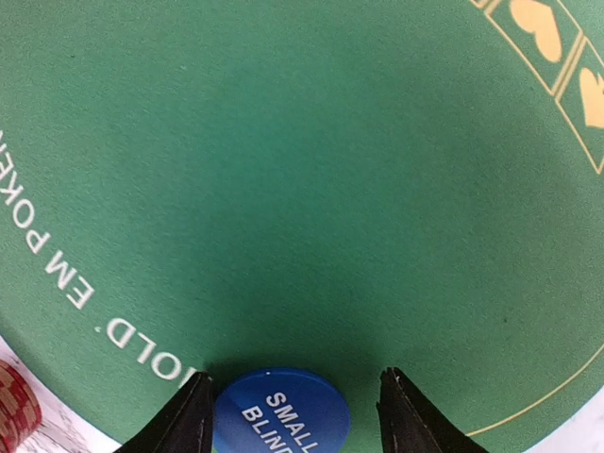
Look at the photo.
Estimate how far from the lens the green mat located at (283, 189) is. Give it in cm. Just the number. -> 9.1
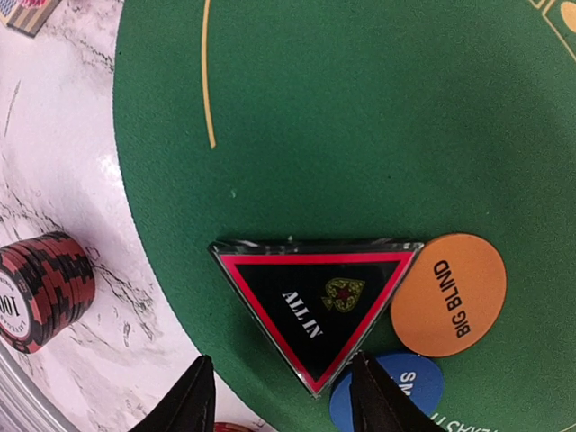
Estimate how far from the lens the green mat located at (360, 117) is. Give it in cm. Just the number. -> 9.6
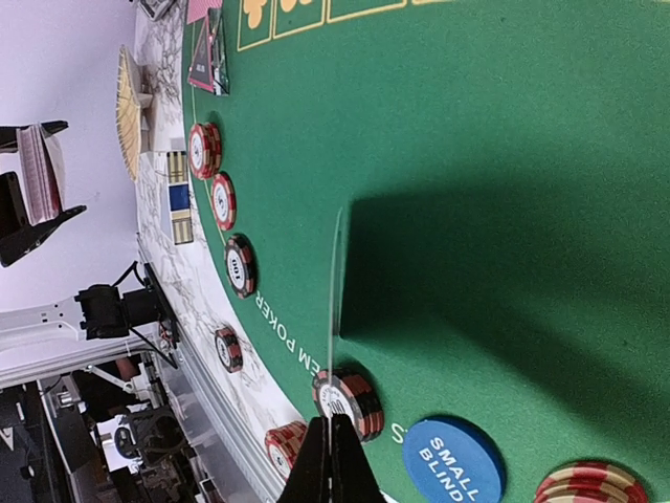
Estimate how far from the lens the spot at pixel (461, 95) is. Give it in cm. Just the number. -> 9.2
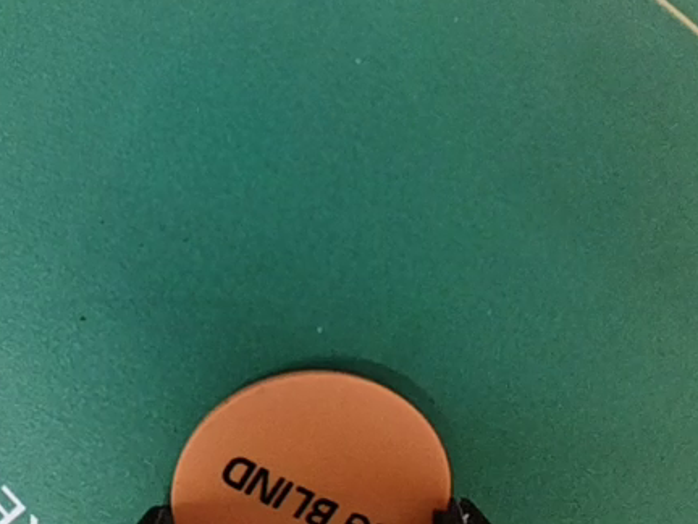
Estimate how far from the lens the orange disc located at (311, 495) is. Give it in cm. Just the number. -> 9.0
